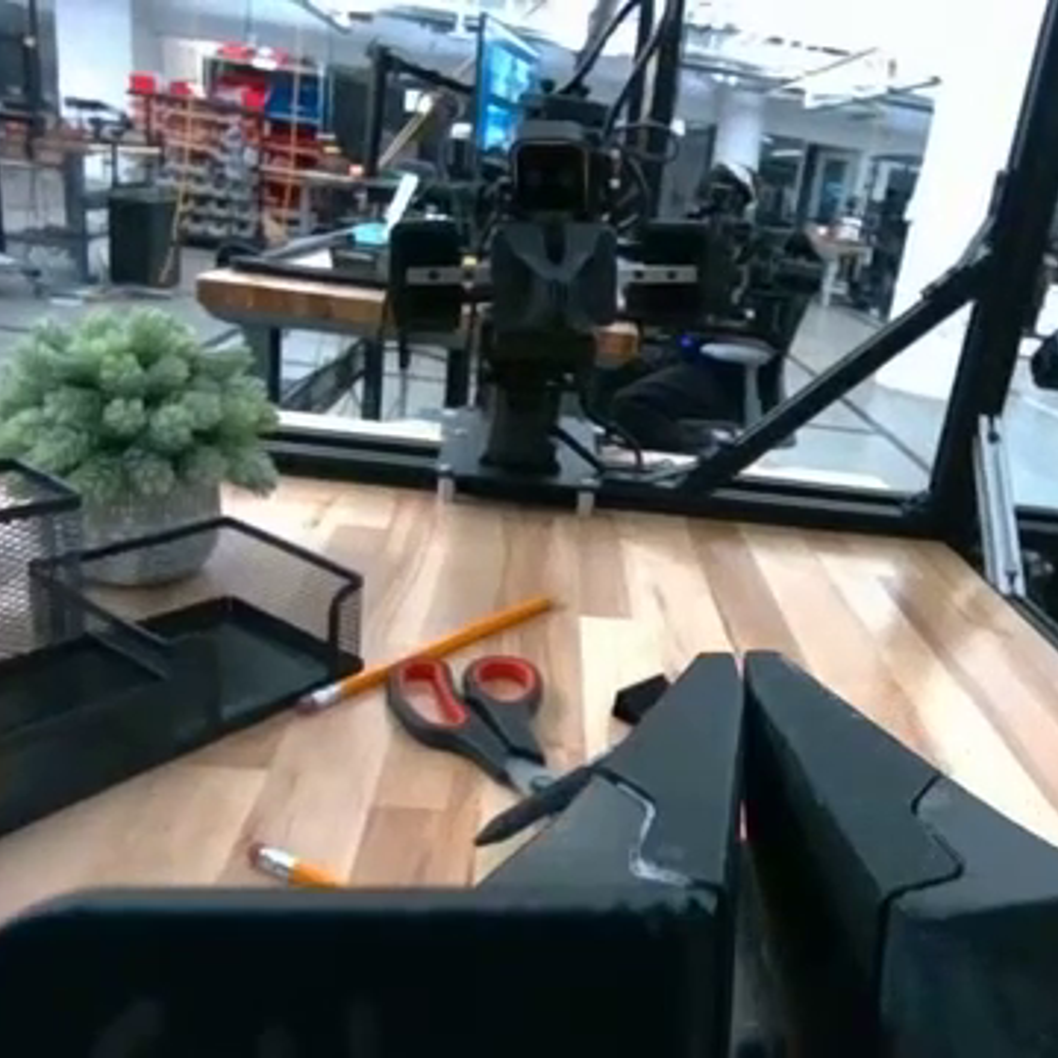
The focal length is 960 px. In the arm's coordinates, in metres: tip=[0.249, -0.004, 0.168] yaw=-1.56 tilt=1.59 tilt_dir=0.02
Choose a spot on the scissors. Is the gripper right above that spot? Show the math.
Scissors: pixel (459, 706)
Spot straight below the gripper: below the picture
Gap right in the picture ≈ -0.087 m
Gap up in the picture ≈ 0.298 m
Picture right, in the arm's axes = (cos(yaw), sin(yaw)) = (cos(-1.56), sin(-1.56)) = (0.011, -1.000)
Picture up, in the arm's axes = (-sin(yaw), cos(yaw)) = (1.000, 0.011)
Move = gap right · picture right + gap up · picture up = -0.087 · (0.011, -1.000) + 0.298 · (1.000, 0.011) = (0.297, 0.090) m
Target = tip + move = (0.249, -0.004) + (0.297, 0.090) = (0.546, 0.086) m
Length of the move = √(0.297² + 0.090²) = 0.310 m
Lined up (within 0.02 m)? 0.310 ≥ 0.02, so no
